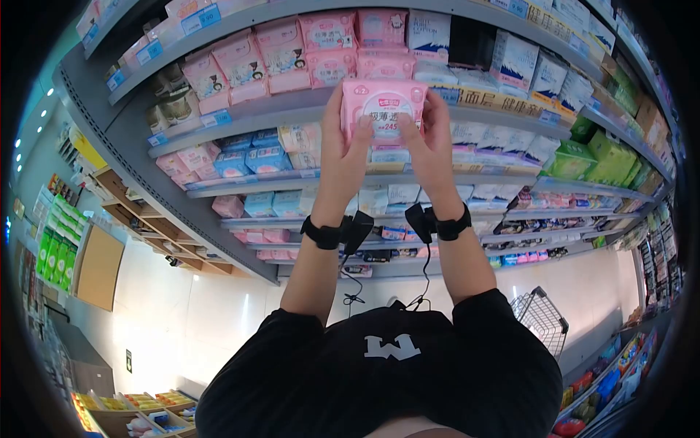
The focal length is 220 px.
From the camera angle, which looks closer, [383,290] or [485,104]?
[485,104]

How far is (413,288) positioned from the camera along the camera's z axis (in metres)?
1.379

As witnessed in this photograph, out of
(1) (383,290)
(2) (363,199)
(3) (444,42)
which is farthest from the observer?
(1) (383,290)

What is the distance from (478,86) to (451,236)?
305 mm

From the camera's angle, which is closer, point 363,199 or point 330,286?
point 330,286

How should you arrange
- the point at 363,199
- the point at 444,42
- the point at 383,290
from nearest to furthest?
1. the point at 444,42
2. the point at 363,199
3. the point at 383,290

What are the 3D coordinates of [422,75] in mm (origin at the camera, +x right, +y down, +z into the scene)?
(140, -273, 354)

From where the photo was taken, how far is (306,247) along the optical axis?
0.319 meters

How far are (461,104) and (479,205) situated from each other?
1.496ft

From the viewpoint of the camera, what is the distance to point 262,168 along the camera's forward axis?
539 mm

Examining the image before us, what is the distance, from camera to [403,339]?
300 millimetres

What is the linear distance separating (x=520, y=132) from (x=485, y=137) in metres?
0.111

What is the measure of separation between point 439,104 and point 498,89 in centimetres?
24.2

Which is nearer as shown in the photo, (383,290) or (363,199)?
(363,199)

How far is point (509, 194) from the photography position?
65.4 centimetres

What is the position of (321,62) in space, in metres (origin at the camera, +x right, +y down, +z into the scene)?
(-0.056, -0.303, 0.361)

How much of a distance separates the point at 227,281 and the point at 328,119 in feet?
9.496

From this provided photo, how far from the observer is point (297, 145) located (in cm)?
49.5

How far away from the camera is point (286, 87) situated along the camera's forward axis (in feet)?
1.384

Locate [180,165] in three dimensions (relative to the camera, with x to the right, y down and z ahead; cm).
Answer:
(-48.7, -14.8, 49.5)

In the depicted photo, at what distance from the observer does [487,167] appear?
1.750ft

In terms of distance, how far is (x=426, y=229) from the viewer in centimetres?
35.6

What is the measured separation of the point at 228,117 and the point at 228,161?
0.163 m
